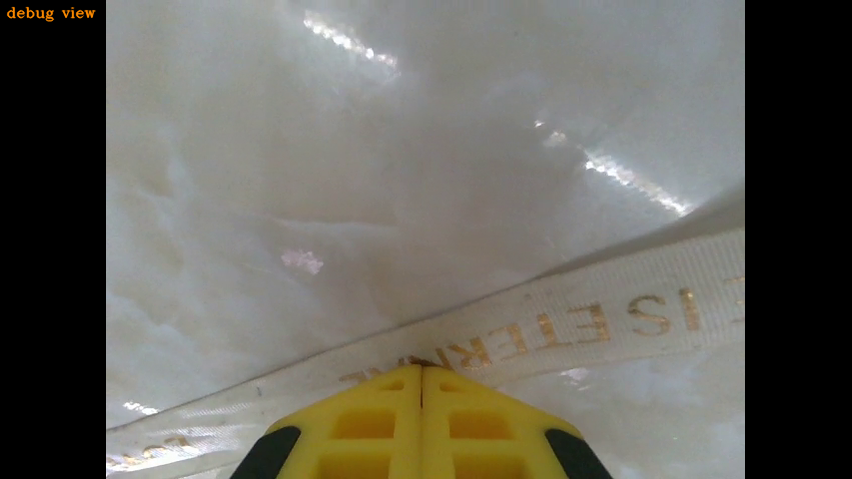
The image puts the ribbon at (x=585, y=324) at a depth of 82 millimetres.
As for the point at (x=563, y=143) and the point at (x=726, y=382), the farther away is the point at (x=726, y=382).
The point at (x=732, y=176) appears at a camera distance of 66 millimetres.
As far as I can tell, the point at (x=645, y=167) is 66 millimetres from the camera.
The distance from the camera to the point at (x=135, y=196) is 76 millimetres.
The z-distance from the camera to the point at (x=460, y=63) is 61 millimetres.
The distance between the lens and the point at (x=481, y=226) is 74 millimetres.
